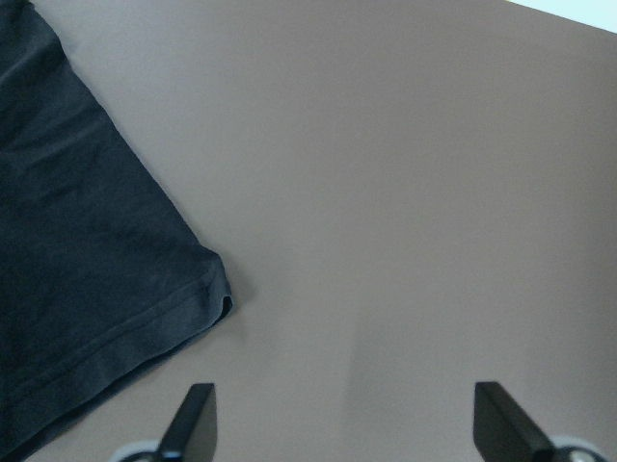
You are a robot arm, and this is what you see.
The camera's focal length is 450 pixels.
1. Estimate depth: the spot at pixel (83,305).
Approx. 22.7 cm.
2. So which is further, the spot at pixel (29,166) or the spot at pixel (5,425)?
The spot at pixel (29,166).
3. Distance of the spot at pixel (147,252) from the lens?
Approx. 24.2 cm.
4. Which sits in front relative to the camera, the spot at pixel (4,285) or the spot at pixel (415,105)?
The spot at pixel (4,285).
